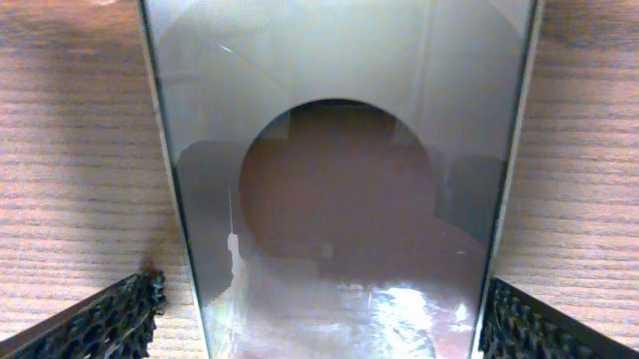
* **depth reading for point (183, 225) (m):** 0.081
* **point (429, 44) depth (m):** 0.064
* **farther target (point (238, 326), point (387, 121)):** point (238, 326)
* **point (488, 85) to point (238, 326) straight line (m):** 0.088
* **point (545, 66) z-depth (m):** 0.074
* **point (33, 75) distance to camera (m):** 0.076
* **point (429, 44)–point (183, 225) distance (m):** 0.070
